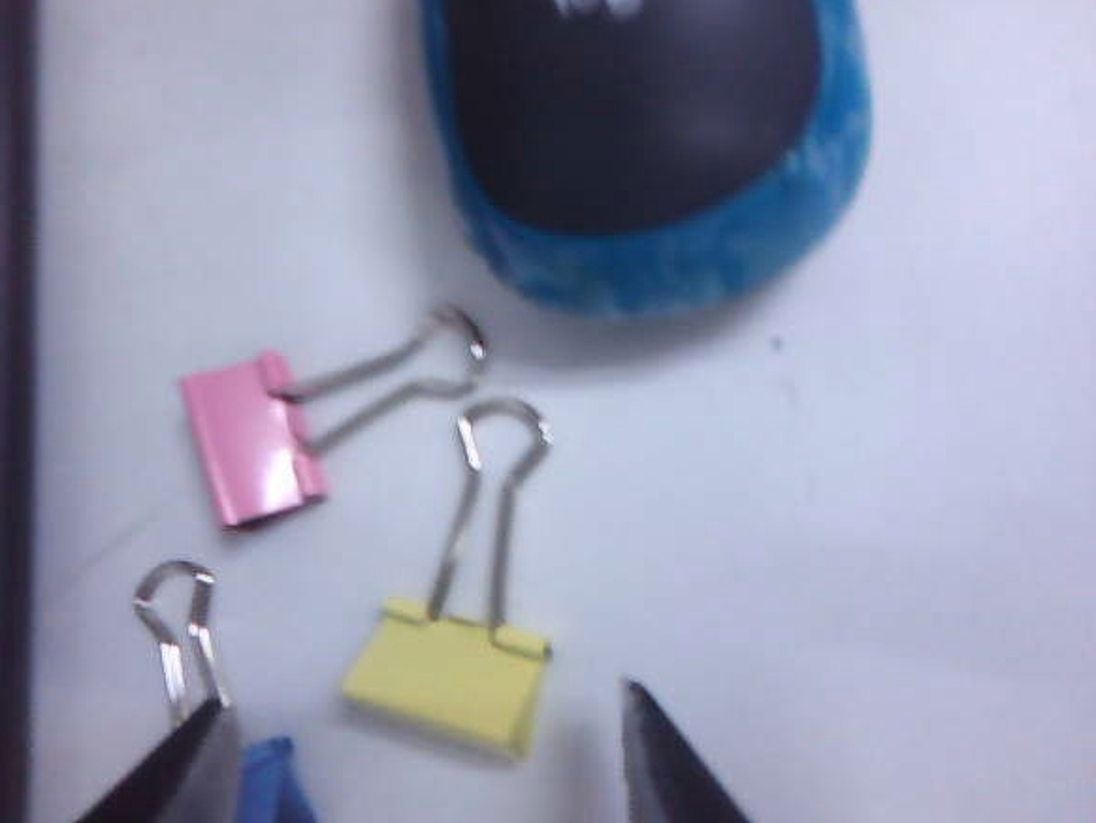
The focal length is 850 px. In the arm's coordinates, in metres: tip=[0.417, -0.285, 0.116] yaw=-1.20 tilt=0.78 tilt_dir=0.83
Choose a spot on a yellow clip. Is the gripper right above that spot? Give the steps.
Yellow clip: at (458, 677)
Spot straight below the gripper: (513, 680)
Error right in the image ≈ -0.009 m
Error up in the image ≈ 0.000 m
Image right, in the arm's axes = (cos(yaw), sin(yaw)) = (cos(-1.20), sin(-1.20)) = (0.362, -0.932)
Image up, in the arm's axes = (-sin(yaw), cos(yaw)) = (0.932, 0.362)
Move = error right × image right + error up × image up = -0.009 × (0.362, -0.932) + 0.000 × (0.932, 0.362) = (-0.003, 0.008) m
New position = tip + move = (0.417, -0.285) + (-0.003, 0.008) = (0.414, -0.277) m
Length of the move = √((-0.003)² + 0.008²) = 0.009 m
Lined up (within 0.02 m)? 0.009 < 0.02, so yes
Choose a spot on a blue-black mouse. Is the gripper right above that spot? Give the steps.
Blue-black mouse: at (650, 87)
Spot straight below the gripper: (513, 680)
Error right in the image ≈ 0.026 m
Error up in the image ≈ 0.068 m
Image right, in the arm's axes = (cos(yaw), sin(yaw)) = (cos(-1.20), sin(-1.20)) = (0.362, -0.932)
Image up, in the arm's axes = (-sin(yaw), cos(yaw)) = (0.932, 0.362)
Move = error right × image right + error up × image up = 0.026 × (0.362, -0.932) + 0.068 × (0.932, 0.362) = (0.073, 0.000) m
New position = tip + move = (0.417, -0.285) + (0.073, 0.000) = (0.490, -0.285) m
Length of the move = √(0.073² + 0.000²) = 0.073 m
Lined up (within 0.02 m)? 0.073 ≥ 0.02, so no
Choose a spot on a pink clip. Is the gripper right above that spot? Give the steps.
Pink clip: at (260, 469)
Spot straight below the gripper: (513, 680)
Error right in the image ≈ -0.042 m
Error up in the image ≈ 0.029 m
Image right, in the arm's axes = (cos(yaw), sin(yaw)) = (cos(-1.20), sin(-1.20)) = (0.362, -0.932)
Image up, in the arm's axes = (-sin(yaw), cos(yaw)) = (0.932, 0.362)
Move = error right × image right + error up × image up = -0.042 × (0.362, -0.932) + 0.029 × (0.932, 0.362) = (0.012, 0.050) m
New position = tip + move = (0.417, -0.285) + (0.012, 0.050) = (0.429, -0.235) m
Length of the move = √(0.012² + 0.050²) = 0.051 m
Lined up (within 0.02 m)? 0.051 ≥ 0.02, so no
